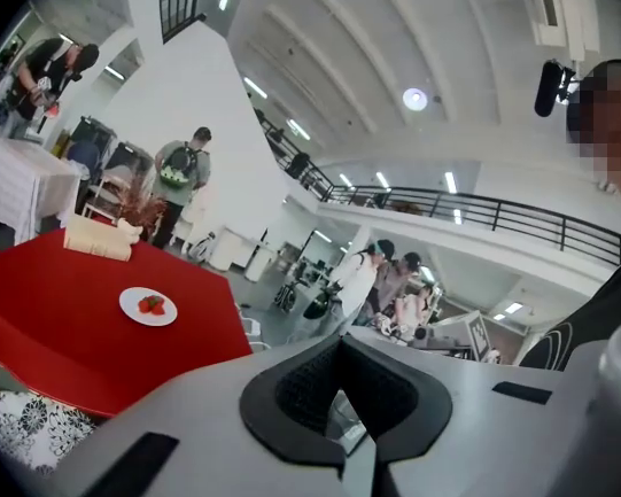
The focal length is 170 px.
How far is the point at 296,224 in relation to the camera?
5.823 metres

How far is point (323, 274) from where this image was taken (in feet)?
19.724

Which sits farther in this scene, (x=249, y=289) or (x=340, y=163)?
(x=340, y=163)

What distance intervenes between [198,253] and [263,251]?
1289 mm

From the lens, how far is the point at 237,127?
2.803 m

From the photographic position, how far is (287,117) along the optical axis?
526.8 centimetres

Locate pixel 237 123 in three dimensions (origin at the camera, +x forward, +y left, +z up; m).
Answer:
(2.772, 1.421, 2.306)

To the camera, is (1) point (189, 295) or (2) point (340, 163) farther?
(2) point (340, 163)

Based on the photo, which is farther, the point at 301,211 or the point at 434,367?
the point at 301,211

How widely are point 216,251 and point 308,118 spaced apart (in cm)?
547.8

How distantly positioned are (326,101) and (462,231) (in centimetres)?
563.1

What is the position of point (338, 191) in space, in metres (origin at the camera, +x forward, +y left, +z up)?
(5.847, -0.933, 2.019)

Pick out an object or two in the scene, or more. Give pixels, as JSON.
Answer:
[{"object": "plate", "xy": [149, 307]}, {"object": "table", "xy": [35, 338]}]

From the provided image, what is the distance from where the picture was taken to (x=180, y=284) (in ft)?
1.871

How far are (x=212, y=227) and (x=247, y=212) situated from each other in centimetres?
70.1

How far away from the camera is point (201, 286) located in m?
0.658

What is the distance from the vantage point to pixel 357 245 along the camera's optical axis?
3976 mm

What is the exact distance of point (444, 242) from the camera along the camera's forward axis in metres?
2.442
